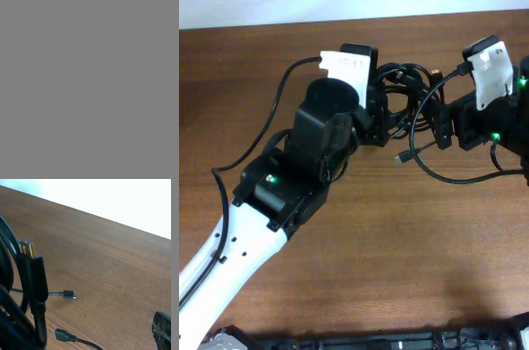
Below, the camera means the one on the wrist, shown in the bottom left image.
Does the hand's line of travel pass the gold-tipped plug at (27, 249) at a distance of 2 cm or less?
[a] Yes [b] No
[b]
